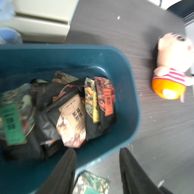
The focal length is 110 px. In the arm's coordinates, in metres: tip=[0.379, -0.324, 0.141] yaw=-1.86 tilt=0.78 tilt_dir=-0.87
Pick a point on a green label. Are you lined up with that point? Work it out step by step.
Green label: at (11, 122)
Where the gripper would land, going straight down: (71, 138)
Gap right in the image ≈ -0.075 m
Gap up in the image ≈ 0.024 m
Image right, in the arm's axes = (cos(yaw), sin(yaw)) = (cos(-1.86), sin(-1.86)) = (-0.285, -0.958)
Image up, in the arm's axes = (-sin(yaw), cos(yaw)) = (0.958, -0.285)
Move = gap right × image right + gap up × image up = -0.075 × (-0.285, -0.958) + 0.024 × (0.958, -0.285) = (0.044, 0.065) m
Goal = tip + move = (0.379, -0.324) + (0.044, 0.065) = (0.423, -0.259) m
Length of the move = √(0.044² + 0.065²) = 0.078 m
Lined up (within 0.02 m)? 0.078 ≥ 0.02, so no
